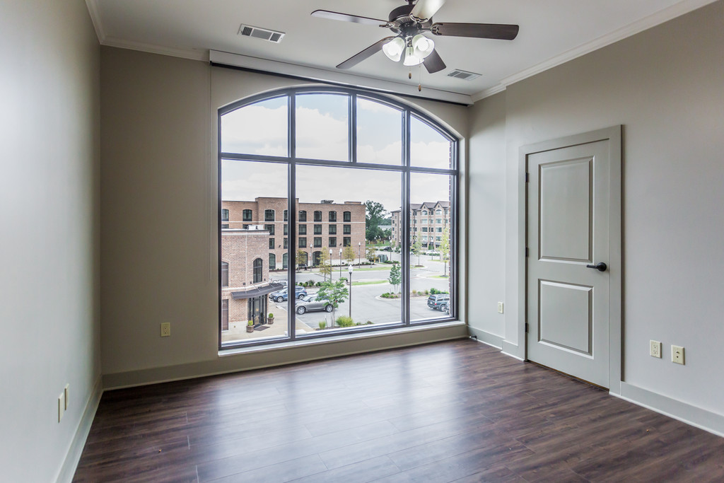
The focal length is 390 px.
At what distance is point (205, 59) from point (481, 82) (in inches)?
108

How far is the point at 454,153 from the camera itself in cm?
477

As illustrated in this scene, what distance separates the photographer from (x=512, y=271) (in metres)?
4.05

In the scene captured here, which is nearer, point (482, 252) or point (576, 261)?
point (576, 261)

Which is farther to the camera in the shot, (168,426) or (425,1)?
(168,426)

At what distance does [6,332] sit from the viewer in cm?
126

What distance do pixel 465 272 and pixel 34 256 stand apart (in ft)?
13.3

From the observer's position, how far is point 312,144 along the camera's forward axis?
13.0 ft

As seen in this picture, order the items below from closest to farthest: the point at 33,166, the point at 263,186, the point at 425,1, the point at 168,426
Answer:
1. the point at 33,166
2. the point at 425,1
3. the point at 168,426
4. the point at 263,186

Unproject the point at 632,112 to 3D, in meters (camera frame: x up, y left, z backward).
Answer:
(1.00, -2.08, -3.02)

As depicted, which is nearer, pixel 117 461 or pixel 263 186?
pixel 117 461

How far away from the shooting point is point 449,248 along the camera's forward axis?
15.7 ft

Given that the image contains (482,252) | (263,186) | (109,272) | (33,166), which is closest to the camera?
(33,166)

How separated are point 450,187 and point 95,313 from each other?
3.78m

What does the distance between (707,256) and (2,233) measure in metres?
3.69

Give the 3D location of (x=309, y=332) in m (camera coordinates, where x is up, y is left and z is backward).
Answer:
(-0.93, 0.53, -3.98)

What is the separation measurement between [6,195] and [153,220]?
2073mm

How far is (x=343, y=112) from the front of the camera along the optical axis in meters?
4.13

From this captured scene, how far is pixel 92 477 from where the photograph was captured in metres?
2.04

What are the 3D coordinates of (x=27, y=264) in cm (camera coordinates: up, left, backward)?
(-9, 127, -149)

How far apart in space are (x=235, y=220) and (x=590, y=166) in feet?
10.3

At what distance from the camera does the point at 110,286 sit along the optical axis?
3150 mm

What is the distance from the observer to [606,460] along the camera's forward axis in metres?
2.22
